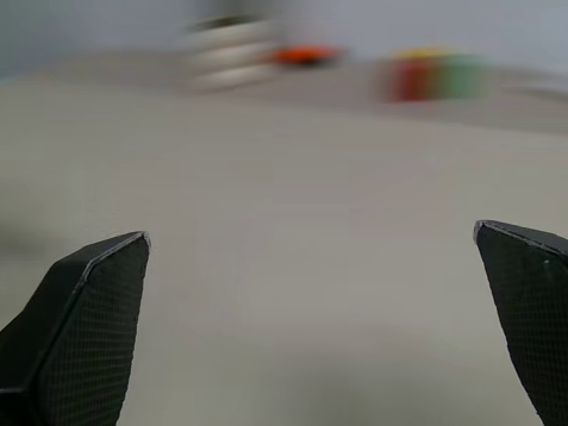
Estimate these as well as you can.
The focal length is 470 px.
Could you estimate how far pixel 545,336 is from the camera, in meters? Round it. 0.08 m
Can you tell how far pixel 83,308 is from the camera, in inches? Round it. 3 in
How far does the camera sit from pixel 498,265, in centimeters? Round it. 9 cm
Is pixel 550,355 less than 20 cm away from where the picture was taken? Yep
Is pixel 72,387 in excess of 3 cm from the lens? Yep
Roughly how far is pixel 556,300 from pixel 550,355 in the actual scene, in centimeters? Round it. 1 cm
